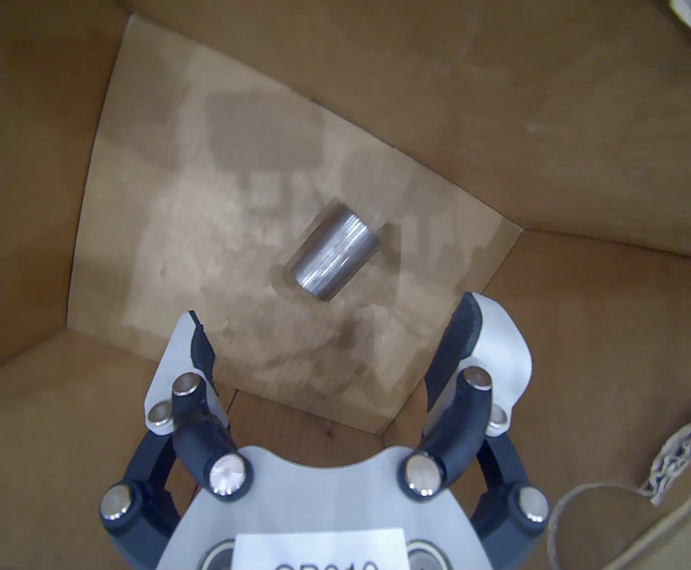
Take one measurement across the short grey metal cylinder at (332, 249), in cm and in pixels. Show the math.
Physical span ≈ 6.0 cm
Edge pixels: (298, 286), (361, 219)
Span in pixels = √((361 − 298)² + (286 − 219)²) = 92 px
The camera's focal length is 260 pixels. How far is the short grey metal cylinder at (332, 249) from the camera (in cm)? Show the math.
Distance from the camera = focal length × physical span / span in pixels = 260 × 6.0 / 92 = 17.0 cm
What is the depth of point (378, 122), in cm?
15.5
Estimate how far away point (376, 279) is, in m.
0.209
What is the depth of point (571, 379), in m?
0.128
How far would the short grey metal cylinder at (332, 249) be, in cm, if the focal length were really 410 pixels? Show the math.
Distance from the camera = focal length × physical span / span in pixels = 410 × 6.0 / 92 = 26.7 cm
